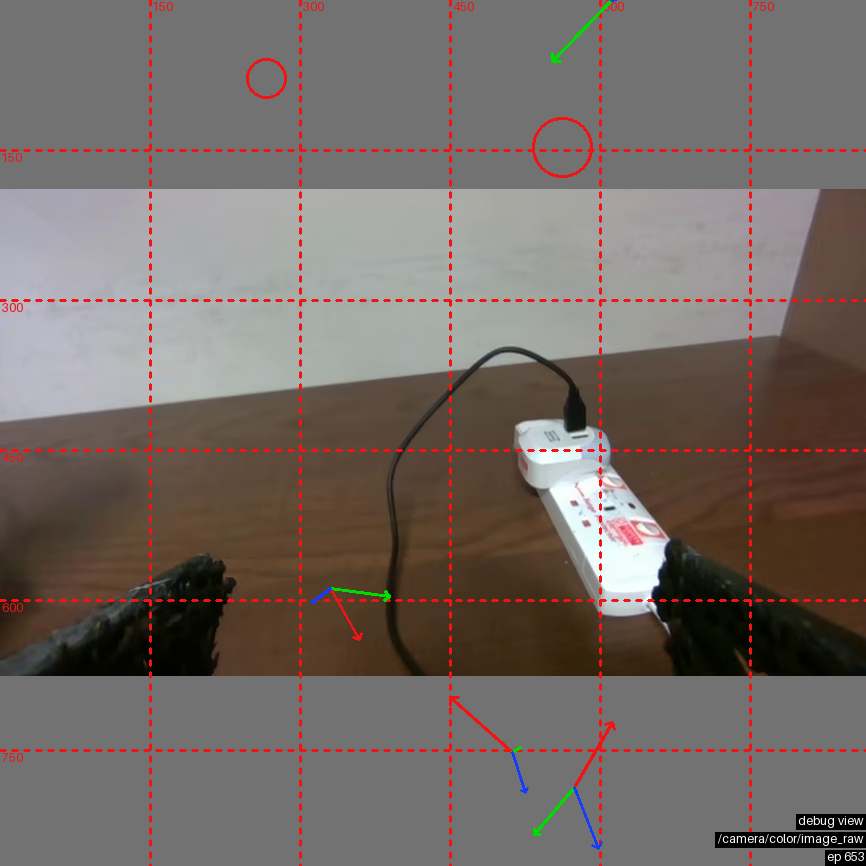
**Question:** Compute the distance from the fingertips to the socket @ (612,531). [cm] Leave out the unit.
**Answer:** 23.6

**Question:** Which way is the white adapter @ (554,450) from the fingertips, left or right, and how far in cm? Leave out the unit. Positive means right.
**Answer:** 9.4

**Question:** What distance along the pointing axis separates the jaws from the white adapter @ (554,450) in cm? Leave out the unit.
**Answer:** 22.8

